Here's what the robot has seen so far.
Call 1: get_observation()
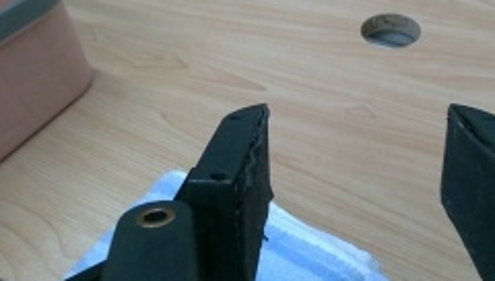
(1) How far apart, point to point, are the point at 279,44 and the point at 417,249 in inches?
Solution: 8in
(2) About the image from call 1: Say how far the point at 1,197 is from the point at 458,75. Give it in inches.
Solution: 12in
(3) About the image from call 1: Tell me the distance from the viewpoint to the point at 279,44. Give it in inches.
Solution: 14in
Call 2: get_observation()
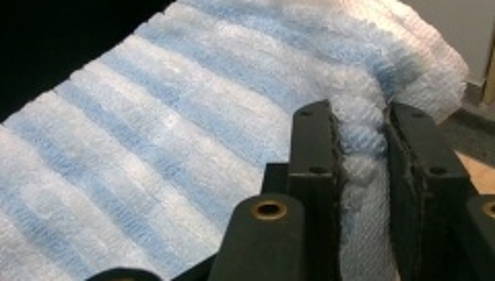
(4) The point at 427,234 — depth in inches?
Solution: 3in
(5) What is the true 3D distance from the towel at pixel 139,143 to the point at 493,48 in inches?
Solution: 54in
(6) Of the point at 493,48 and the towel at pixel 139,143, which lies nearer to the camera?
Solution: The towel at pixel 139,143
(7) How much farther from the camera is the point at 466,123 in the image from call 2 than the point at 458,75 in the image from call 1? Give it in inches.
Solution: 40in
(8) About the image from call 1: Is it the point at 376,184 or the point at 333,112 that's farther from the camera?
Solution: The point at 333,112
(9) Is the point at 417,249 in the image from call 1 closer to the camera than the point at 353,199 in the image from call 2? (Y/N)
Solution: N
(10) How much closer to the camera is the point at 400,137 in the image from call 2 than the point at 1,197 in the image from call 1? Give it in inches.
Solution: 8in
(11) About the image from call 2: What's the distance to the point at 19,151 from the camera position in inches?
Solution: 6in
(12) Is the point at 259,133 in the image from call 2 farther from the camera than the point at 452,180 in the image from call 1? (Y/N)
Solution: Y
